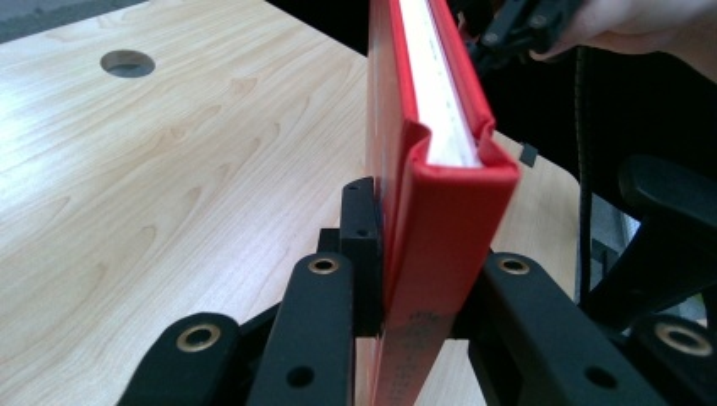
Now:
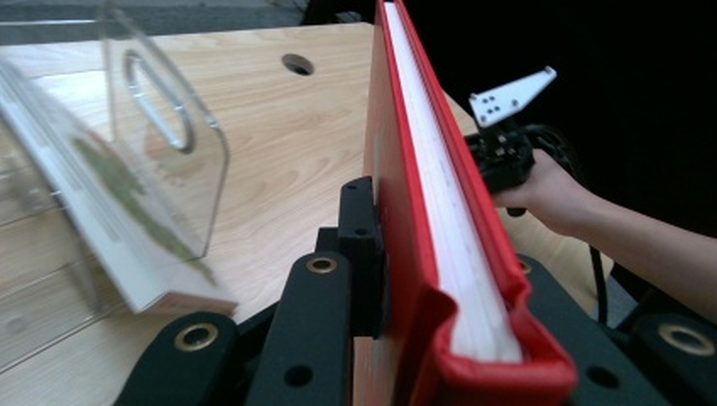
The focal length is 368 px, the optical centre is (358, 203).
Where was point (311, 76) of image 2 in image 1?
[153, 75]
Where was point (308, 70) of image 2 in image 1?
[146, 67]
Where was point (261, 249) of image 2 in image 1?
[117, 375]
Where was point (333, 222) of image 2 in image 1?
[227, 280]
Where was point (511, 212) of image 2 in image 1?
hidden
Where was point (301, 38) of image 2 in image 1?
[127, 24]
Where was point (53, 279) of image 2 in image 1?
out of view
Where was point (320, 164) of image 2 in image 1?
[190, 200]
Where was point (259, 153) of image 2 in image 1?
[88, 217]
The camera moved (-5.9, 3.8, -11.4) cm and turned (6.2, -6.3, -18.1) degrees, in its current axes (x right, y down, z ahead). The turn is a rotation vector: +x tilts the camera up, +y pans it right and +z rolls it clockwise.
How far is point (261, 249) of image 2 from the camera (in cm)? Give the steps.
Match in image 1: (117, 375)
Lens distortion: small
With the camera's turn undone = (117, 375) rotated by (-6.2, 6.3, 18.1) degrees = (116, 334)
Shift in x = 116 - 261 = -145 px
Pixels from centre = 116 - 358 = -242 px
Depth = (focal length * move right - pixels from centre * move ahead) / shift = (368 * (-5.9) - (-242) * (-11.4)) / (-145) = (-2171.2 - 2758.8) / (-145) = -4930 / (-145) = 34.0 cm
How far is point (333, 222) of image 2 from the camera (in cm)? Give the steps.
Match in image 1: (227, 280)
Lens distortion: small
With the camera's turn undone = (227, 280) rotated by (-6.2, 6.3, 18.1) degrees = (245, 280)
Shift in x = 245 - 333 = -88 px
Pixels from centre = 245 - 358 = -113 px
Depth = (focal length * move right - pixels from centre * move ahead) / shift = (368 * (-5.9) - (-113) * (-11.4)) / (-88) = (-2171.2 - 1288.2) / (-88) = -3459.4 / (-88) = 39.3 cm
